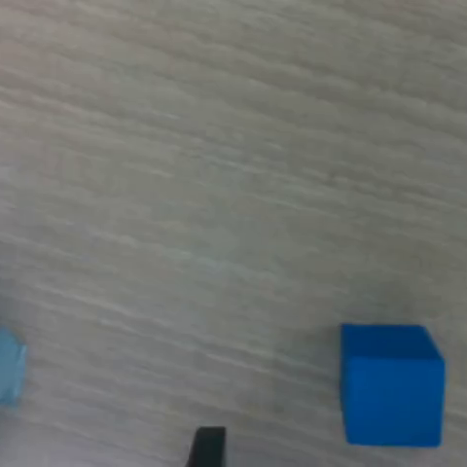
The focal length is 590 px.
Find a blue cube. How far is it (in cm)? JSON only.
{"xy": [392, 364], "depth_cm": 15.7}
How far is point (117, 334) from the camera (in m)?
0.18
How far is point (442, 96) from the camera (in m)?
0.17
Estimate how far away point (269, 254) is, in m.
0.18
